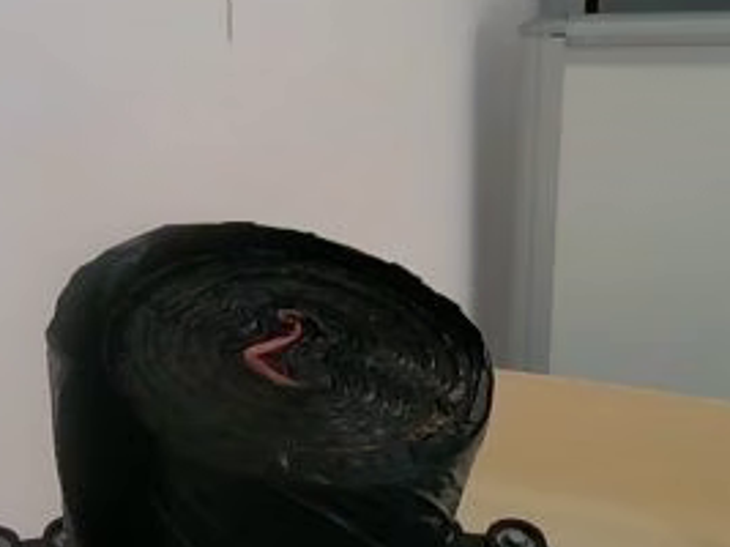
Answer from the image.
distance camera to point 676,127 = 86.4 centimeters
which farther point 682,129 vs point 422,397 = Point 682,129
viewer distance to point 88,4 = 35.9 centimeters
